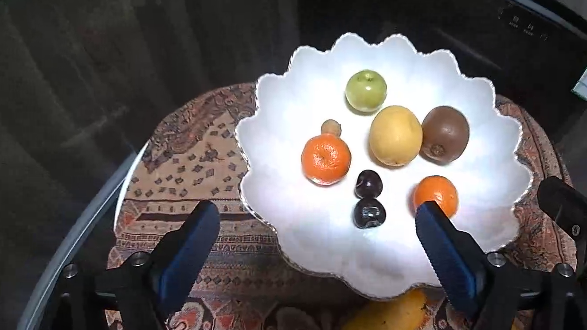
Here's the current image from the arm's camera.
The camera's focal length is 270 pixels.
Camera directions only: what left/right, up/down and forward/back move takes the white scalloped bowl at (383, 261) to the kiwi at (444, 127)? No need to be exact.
Right by 7 cm; up by 11 cm; forward by 5 cm
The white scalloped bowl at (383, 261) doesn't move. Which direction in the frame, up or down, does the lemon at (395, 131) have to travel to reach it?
Down
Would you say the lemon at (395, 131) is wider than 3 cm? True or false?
True
